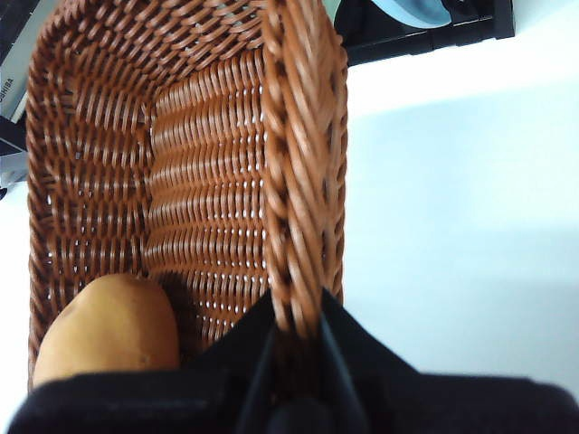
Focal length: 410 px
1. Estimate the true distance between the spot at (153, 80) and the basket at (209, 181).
7.8 centimeters.
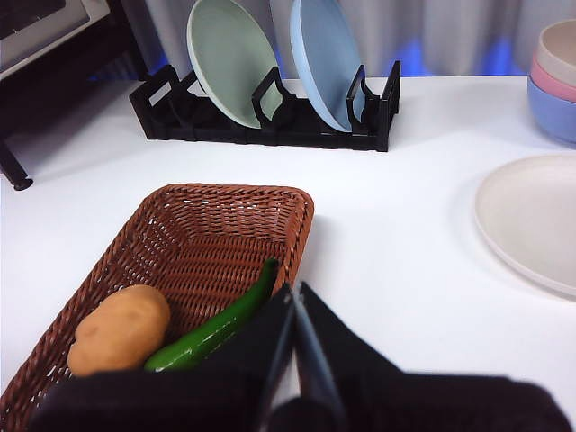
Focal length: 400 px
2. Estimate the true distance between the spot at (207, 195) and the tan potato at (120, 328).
18.2 centimeters.
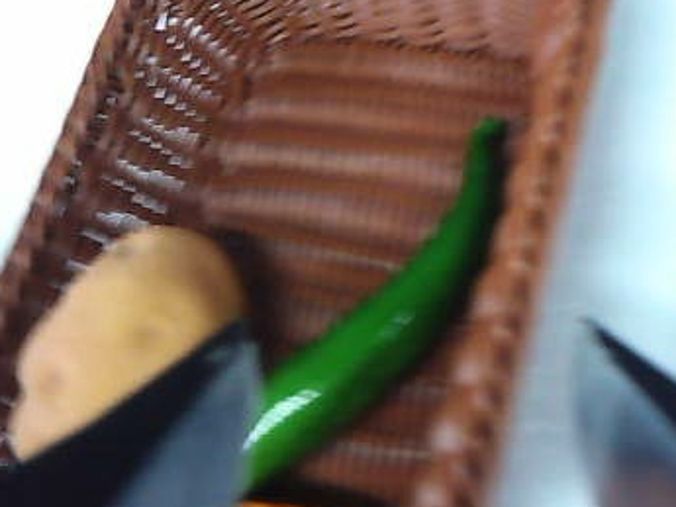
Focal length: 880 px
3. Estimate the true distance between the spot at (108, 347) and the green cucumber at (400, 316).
9.8 centimeters.
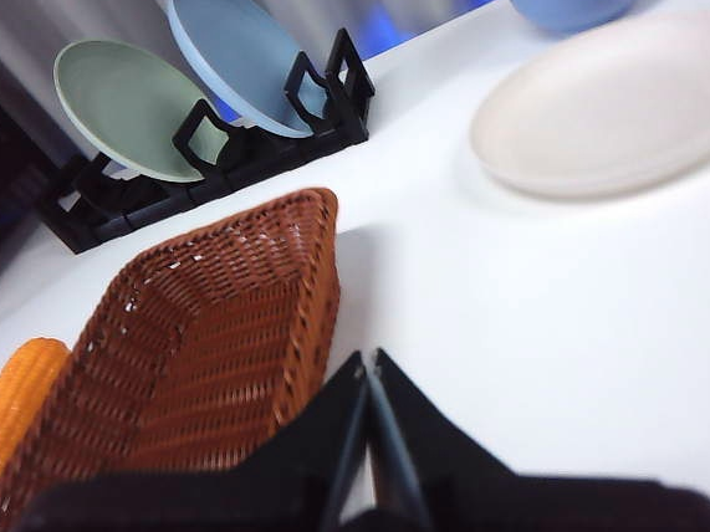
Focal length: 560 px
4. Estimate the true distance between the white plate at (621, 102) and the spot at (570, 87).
5.5 centimeters.
